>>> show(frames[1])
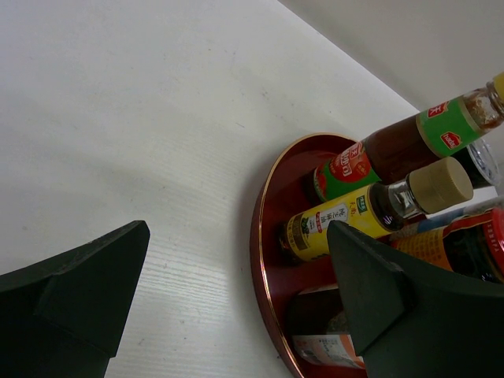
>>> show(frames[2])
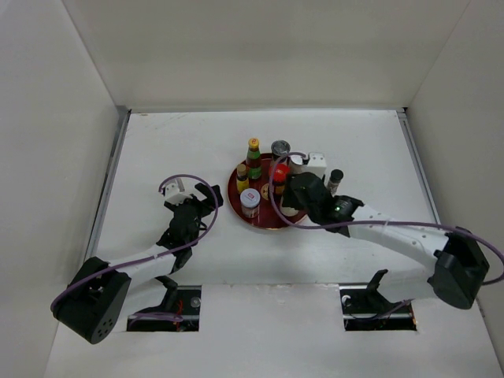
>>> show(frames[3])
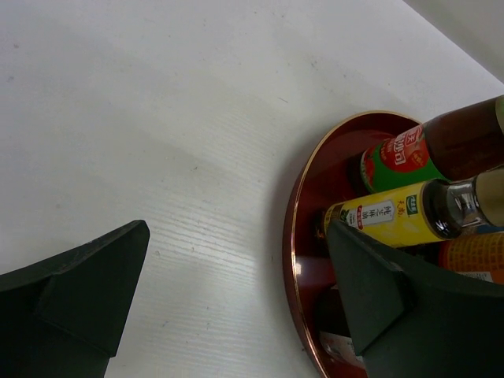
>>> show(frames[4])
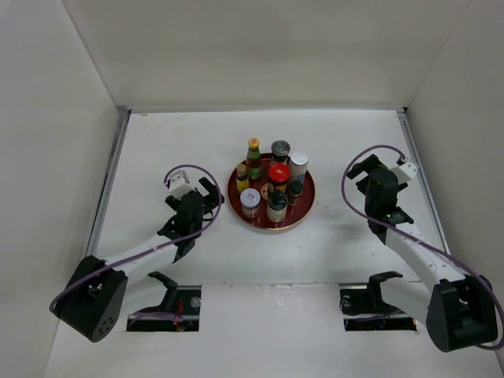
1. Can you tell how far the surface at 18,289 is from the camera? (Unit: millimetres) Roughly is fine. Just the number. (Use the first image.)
68
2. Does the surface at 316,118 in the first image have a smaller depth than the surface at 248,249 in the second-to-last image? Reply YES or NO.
NO
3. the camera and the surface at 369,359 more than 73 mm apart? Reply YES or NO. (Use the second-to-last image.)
YES
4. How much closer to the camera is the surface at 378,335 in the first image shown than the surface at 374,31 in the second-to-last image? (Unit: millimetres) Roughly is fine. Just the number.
296
